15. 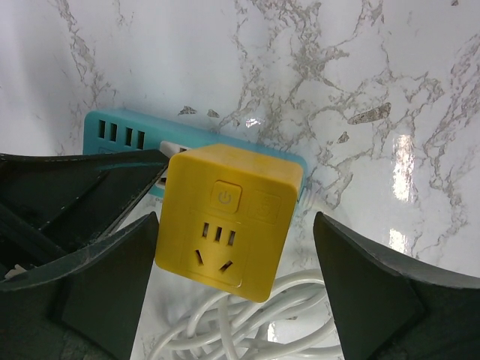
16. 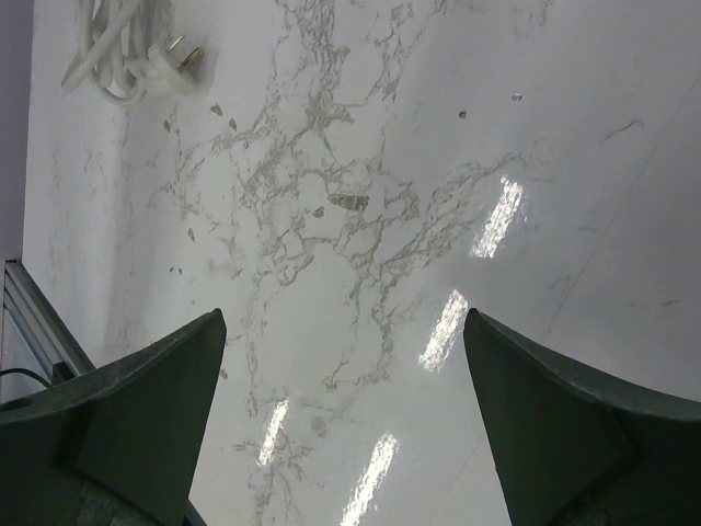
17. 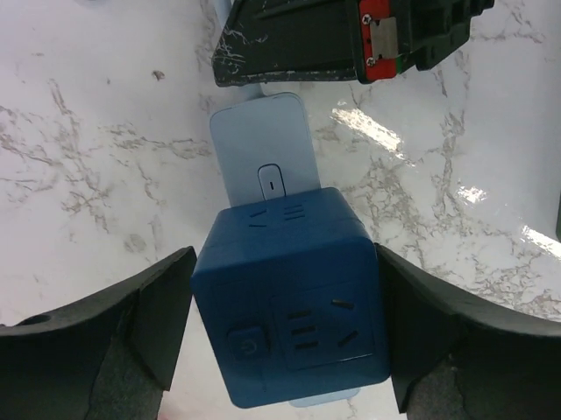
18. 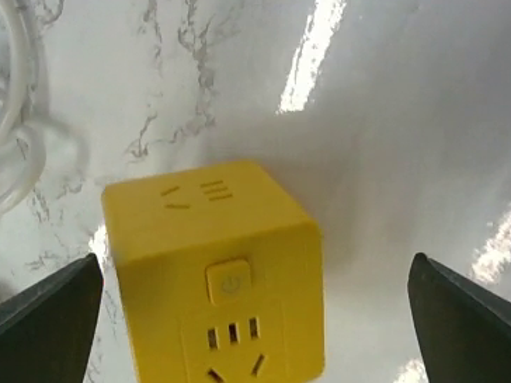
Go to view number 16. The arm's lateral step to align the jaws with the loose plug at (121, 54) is 7.2 inches left.
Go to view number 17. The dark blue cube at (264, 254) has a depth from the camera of 4.2 inches.
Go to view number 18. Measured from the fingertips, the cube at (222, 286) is 0.4 inches away.
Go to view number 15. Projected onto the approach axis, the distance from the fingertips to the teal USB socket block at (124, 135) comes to 2.9 inches.
